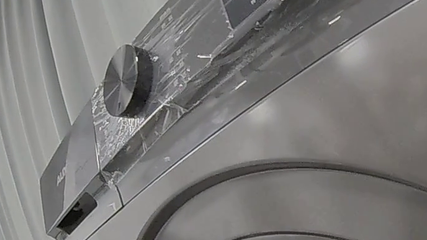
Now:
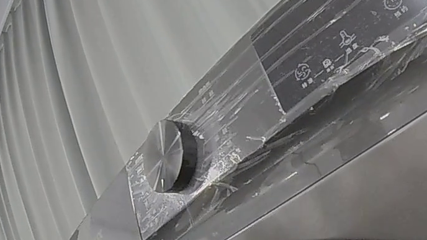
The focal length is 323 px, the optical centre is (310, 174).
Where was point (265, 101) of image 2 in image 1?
[216, 19]
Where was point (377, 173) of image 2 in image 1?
[320, 90]
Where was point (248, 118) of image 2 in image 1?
[200, 38]
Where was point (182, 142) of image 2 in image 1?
[138, 66]
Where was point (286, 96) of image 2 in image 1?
[235, 13]
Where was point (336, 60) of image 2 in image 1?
out of view
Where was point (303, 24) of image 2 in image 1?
out of view
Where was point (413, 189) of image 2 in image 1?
[356, 106]
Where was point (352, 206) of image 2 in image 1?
[295, 124]
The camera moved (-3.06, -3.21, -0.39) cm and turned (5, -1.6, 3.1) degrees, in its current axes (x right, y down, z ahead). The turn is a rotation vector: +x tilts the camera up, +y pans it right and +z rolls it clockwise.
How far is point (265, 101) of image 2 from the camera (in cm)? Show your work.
Same point in image 1: (216, 19)
Lens distortion: too large to triangulate
Depth by eye: about 20.8 cm
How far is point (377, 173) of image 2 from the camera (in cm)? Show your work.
Same point in image 1: (320, 90)
Lens distortion: small
With the camera's turn undone = (320, 90) rotated by (-5, 1.6, -3.1) degrees = (325, 119)
Parallax in y = 119 - 173 = -54 px
Pixels from centre = 119 - 174 = -55 px
Depth = (focal length * move down - pixels from centre * move ahead) / parallax = (323 * (-3.21) - (-55) * (-0.39)) / (-54) = (-1036.83 - 21.45) / (-54) = -1058.28 / (-54) = 19.6 cm
